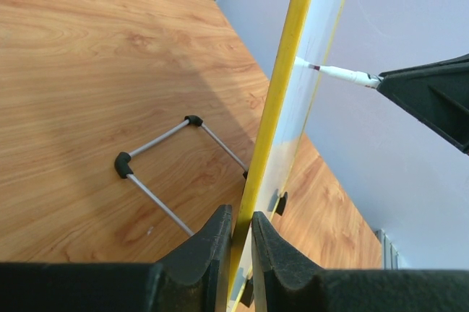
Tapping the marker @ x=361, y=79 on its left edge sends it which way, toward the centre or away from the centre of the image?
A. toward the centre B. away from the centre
B
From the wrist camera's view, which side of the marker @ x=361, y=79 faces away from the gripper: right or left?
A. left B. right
B
